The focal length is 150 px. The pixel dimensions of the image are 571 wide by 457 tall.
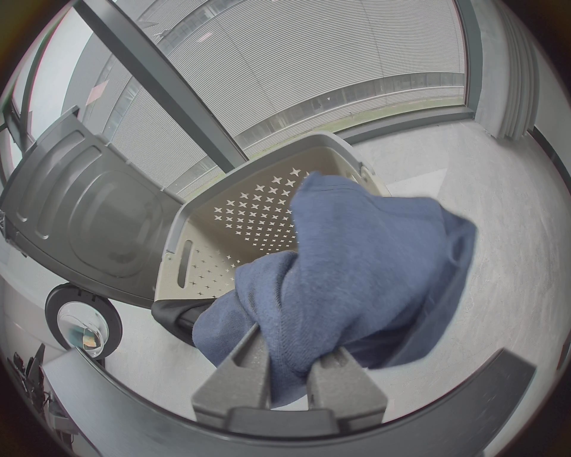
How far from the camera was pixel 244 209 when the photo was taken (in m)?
0.36

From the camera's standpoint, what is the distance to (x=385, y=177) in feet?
1.71

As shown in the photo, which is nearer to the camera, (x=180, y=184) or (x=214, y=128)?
(x=214, y=128)

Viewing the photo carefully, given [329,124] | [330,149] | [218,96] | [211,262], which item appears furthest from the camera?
[329,124]

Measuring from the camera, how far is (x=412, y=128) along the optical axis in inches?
22.35

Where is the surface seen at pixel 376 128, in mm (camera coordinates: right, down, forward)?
(445, -488, 608)

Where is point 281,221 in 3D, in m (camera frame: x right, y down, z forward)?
(-0.011, -0.019, 0.415)

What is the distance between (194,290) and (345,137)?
33.10 inches

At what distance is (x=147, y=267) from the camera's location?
0.35 meters

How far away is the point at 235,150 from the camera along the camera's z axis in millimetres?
721

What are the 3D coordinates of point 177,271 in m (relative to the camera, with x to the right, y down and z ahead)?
(-0.221, 0.089, 0.268)

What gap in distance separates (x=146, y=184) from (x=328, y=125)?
0.83 metres

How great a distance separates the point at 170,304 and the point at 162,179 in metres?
1.04

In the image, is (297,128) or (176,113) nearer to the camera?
(176,113)

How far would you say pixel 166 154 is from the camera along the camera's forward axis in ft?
2.32

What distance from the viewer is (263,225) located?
1.369 feet

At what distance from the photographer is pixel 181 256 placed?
0.29 metres

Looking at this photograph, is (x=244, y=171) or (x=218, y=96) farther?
(x=218, y=96)

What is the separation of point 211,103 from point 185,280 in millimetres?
746

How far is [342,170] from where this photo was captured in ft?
0.78

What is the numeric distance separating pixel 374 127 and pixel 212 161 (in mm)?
888

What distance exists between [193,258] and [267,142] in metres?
0.69

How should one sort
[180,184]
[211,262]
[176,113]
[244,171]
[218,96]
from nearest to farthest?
[244,171] → [211,262] → [176,113] → [218,96] → [180,184]
